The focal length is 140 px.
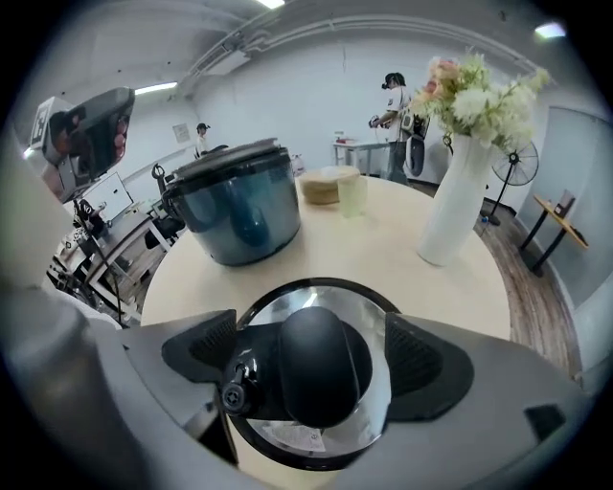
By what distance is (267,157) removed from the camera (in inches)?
6.68

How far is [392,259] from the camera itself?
0.846ft

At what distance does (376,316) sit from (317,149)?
331.4 centimetres

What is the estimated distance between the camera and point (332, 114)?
2146 mm

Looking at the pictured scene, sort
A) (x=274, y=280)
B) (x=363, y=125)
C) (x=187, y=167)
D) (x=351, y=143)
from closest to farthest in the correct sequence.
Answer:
(x=187, y=167)
(x=274, y=280)
(x=351, y=143)
(x=363, y=125)

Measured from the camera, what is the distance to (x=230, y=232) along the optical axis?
0.214 m

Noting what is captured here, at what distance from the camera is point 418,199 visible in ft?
1.439

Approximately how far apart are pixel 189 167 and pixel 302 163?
3.199 metres

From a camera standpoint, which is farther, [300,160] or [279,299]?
[300,160]

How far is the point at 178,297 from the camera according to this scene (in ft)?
0.778

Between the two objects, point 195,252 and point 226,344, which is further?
point 195,252

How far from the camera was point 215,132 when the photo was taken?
320.8 cm

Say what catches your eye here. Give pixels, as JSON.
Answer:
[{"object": "black knob", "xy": [321, 378]}]

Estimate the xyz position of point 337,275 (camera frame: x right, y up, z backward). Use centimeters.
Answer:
(5.1, -5.5, -24.7)

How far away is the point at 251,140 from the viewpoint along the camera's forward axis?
3.058m

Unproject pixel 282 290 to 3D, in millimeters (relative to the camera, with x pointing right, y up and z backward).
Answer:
(-39, -68, -203)

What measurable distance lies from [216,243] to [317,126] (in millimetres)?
3220

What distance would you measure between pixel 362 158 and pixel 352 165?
0.786 feet
